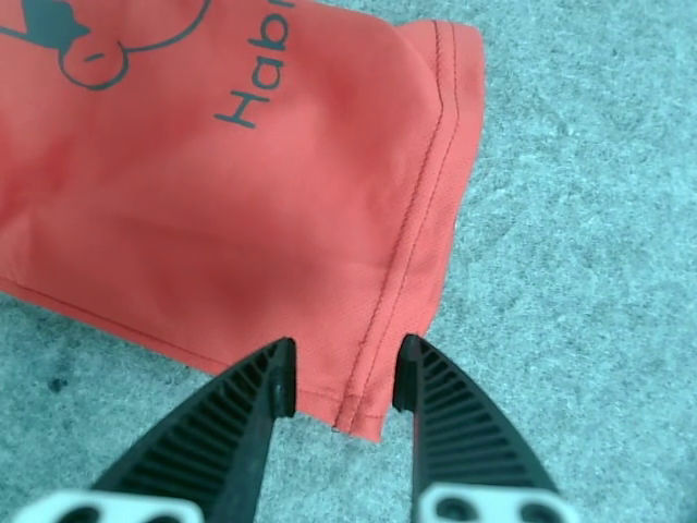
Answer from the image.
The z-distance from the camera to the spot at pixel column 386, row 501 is 19 centimetres.
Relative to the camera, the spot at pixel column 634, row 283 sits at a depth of 20 centimetres.
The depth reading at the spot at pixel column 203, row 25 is 20 centimetres.
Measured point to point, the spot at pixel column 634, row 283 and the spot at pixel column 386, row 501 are 13 centimetres apart.
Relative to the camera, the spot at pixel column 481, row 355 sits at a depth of 20 centimetres.
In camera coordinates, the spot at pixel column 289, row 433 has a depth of 19 centimetres.
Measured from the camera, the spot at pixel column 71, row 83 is 19 centimetres away.
